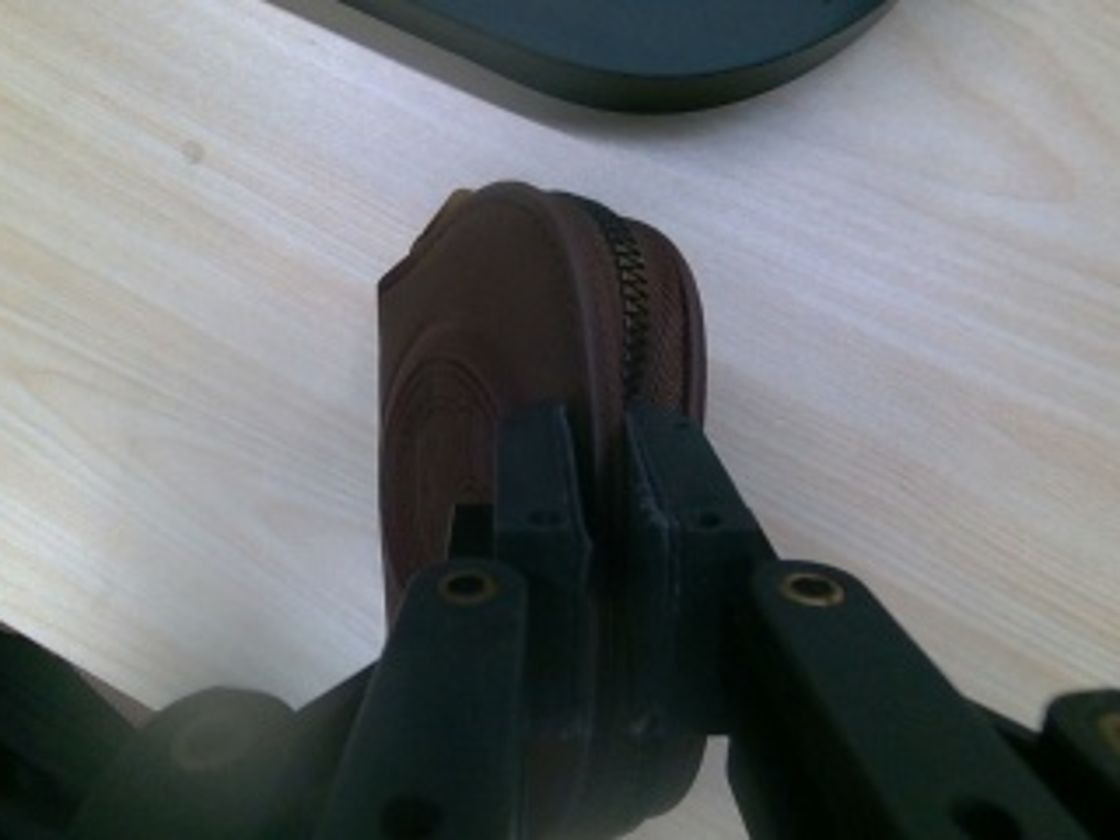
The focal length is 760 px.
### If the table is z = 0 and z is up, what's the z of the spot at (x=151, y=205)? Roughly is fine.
Measured up from the table, the spot at (x=151, y=205) is at 0 millimetres.

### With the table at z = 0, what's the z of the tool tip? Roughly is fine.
The fingertips are 88 millimetres off the table.

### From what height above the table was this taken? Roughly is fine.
The camera is 200 millimetres above the table.

